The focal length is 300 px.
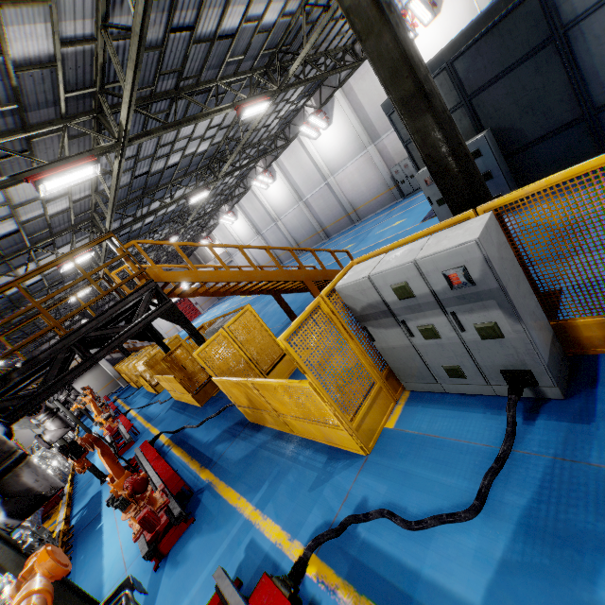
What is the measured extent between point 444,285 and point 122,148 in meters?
10.1

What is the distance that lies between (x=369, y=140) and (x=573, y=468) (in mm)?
20801

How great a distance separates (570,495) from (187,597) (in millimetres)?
5041

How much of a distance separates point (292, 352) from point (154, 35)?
9.32 meters

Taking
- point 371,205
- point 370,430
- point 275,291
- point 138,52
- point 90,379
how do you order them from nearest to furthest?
point 370,430 < point 138,52 < point 275,291 < point 371,205 < point 90,379

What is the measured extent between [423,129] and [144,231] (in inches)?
928

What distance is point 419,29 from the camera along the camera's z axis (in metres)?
15.1

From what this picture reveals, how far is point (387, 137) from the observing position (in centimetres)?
1911

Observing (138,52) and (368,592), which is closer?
(368,592)

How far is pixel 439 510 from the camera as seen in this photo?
3260 mm

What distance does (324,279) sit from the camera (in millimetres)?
10586

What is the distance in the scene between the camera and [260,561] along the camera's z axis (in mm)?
4109

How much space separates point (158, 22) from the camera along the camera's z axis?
300 inches

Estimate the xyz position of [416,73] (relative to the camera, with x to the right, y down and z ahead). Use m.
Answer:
(1.41, -2.83, 3.73)

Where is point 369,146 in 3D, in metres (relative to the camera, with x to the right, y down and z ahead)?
(4.38, -10.27, 19.86)

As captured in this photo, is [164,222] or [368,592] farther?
[164,222]

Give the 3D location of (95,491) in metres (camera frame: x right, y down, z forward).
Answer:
(-7.09, 6.48, 10.39)

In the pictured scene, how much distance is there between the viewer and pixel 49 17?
5.90m

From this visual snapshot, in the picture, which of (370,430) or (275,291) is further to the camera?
(275,291)

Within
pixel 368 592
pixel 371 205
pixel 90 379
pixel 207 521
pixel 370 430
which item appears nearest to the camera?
pixel 368 592

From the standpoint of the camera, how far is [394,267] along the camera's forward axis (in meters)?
3.68

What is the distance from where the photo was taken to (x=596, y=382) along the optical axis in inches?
132

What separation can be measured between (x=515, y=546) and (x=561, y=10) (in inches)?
382
